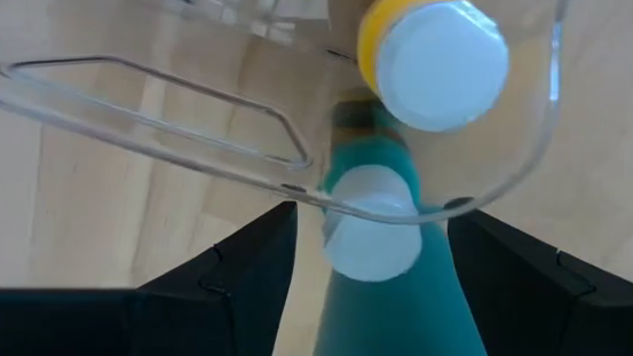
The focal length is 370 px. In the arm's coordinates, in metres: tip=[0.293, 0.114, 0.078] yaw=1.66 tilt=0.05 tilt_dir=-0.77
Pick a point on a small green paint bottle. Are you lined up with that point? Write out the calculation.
Small green paint bottle: pixel (362, 229)
Where the gripper would land: (371, 218)
Gap right in the picture ~ -0.004 m
Gap up in the picture ~ 0.004 m
Picture right, in the arm's axes = (cos(yaw), sin(yaw)) = (cos(1.66), sin(1.66)) = (-0.089, 0.996)
Picture up, in the arm's axes = (-sin(yaw), cos(yaw)) = (-0.996, -0.089)
Move = gap right * picture right + gap up * picture up = -0.004 * (-0.089, 0.996) + 0.004 * (-0.996, -0.089) = (-0.004, -0.004) m
Goal = tip + move = (0.293, 0.114) + (-0.004, -0.004) = (0.289, 0.110) m
Distance to move = sqrt((-0.004)**2 + (-0.004)**2) = 0.006 m
Lined up (within 0.02 m)? 0.006 < 0.02, so yes
